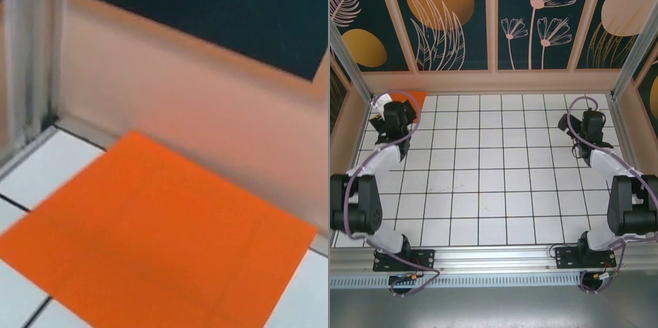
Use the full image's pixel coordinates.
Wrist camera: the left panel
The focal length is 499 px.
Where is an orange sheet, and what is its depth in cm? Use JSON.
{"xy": [158, 262], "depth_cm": 37.1}
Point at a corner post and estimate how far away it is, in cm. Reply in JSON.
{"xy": [29, 17], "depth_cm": 41.4}
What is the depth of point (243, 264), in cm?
37.8
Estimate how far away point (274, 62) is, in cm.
36.6
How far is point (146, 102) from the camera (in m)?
0.437
